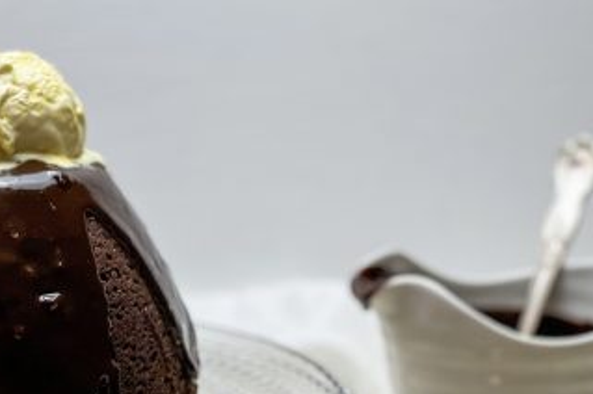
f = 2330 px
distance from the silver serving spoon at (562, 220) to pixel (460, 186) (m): 0.17
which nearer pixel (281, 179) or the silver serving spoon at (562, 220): silver serving spoon at (562, 220)
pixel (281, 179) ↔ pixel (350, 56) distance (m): 0.07
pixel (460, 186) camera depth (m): 1.15
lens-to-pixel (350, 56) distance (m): 1.12
